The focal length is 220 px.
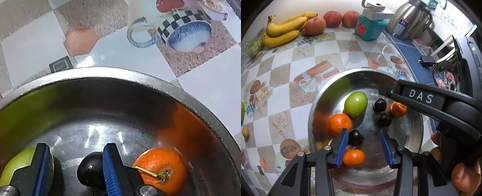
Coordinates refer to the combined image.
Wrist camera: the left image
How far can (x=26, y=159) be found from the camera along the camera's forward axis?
143 mm

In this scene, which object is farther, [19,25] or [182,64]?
[19,25]

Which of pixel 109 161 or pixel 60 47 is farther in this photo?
pixel 60 47

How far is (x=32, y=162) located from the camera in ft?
0.320

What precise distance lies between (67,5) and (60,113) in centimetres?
11.5

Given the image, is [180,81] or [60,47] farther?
[60,47]

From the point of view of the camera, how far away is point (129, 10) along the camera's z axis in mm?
196

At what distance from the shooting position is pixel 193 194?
147 mm

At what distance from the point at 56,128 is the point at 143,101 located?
2.98 inches

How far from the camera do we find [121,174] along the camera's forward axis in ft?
0.303

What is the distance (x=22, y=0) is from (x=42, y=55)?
90mm

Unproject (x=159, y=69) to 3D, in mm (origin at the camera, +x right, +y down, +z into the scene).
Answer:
(32, -23, 178)

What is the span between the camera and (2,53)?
208 mm

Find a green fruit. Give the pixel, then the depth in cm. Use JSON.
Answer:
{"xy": [20, 160], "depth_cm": 14.4}

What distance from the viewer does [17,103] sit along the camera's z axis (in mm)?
158

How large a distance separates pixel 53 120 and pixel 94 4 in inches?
4.69

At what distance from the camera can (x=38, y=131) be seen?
17.5 cm

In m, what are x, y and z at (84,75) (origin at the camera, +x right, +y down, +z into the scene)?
(-0.025, -0.015, 0.151)
